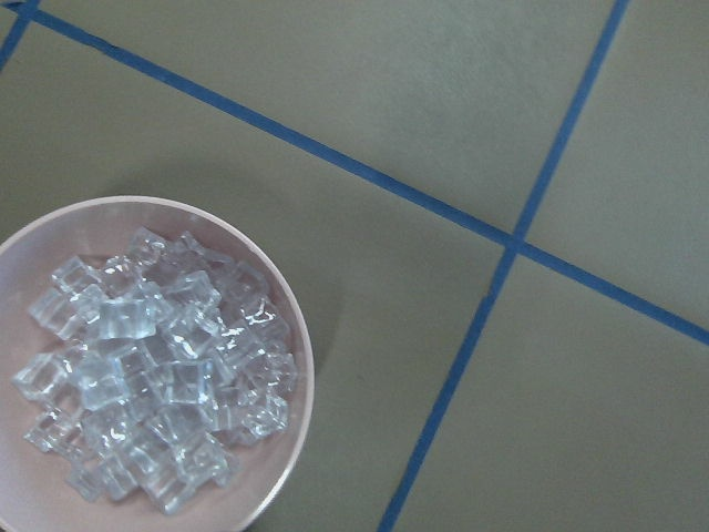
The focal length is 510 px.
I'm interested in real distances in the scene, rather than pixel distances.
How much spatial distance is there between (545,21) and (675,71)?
0.359 ft

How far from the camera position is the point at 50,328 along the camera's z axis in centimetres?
32.6

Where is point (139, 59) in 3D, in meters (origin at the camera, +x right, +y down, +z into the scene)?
(-0.163, -0.154, 0.384)

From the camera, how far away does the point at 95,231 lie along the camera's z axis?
0.31m

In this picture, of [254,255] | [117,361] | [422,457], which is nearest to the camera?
[254,255]

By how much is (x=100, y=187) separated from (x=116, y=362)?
14.1cm

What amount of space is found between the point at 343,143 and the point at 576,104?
182 mm

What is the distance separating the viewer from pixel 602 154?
39.3 centimetres

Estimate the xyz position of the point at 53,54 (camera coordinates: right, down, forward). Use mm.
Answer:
(-226, -157, 382)

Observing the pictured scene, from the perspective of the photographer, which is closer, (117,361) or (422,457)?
(117,361)

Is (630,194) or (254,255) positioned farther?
(630,194)

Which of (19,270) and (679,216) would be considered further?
(679,216)

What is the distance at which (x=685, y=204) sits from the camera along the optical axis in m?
0.39

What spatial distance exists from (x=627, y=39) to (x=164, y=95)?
359 mm

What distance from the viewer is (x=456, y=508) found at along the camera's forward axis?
375 mm

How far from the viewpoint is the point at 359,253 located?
38.2cm

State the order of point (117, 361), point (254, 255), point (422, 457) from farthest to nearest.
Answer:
point (422, 457) > point (117, 361) > point (254, 255)

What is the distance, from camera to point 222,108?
1.261 ft

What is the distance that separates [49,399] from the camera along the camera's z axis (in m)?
0.32

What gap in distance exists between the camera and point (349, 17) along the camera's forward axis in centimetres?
39.1

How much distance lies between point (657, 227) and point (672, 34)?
154 mm

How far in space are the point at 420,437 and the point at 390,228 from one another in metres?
0.15

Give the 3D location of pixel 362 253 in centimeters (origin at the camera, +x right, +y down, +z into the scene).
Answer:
(0.5, -0.8, 38.2)
